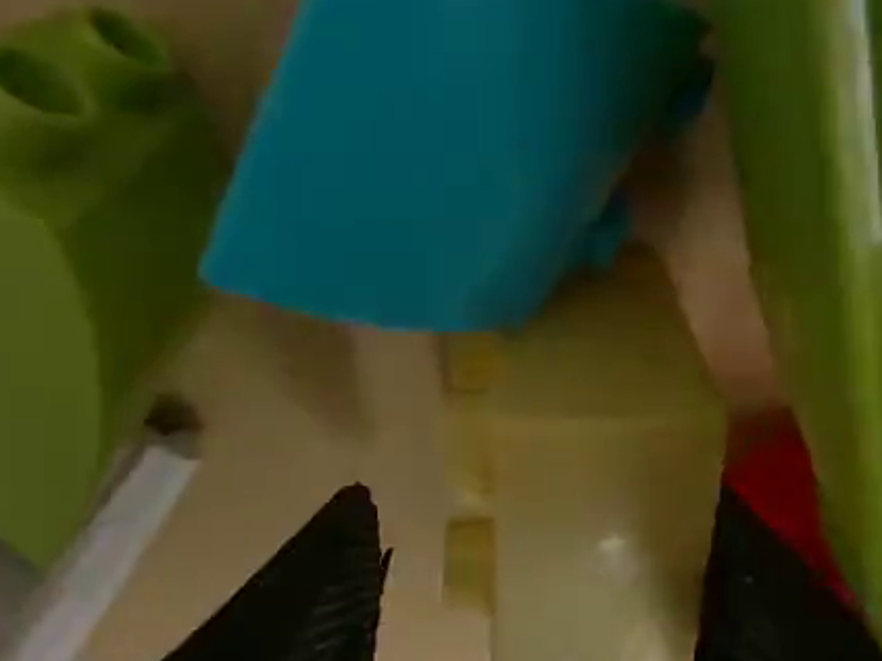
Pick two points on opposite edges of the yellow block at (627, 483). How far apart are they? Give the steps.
True size ≈ 2.2 cm
Edge pixels: (463, 487), (717, 481)
Apparent size = √((717 − 463)² + (487 − 481)²) = 254 px
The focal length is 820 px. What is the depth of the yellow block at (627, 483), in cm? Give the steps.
Distance = focal length × true size ÷ apparent size = 820 × 2.2 ÷ 254 = 7.1 cm
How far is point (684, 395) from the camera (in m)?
0.07
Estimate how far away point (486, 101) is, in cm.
6.1
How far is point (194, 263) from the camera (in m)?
0.08
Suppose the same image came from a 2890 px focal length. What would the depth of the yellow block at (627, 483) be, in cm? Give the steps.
Distance = focal length × true size ÷ apparent size = 2890 × 2.2 ÷ 254 = 25.0 cm
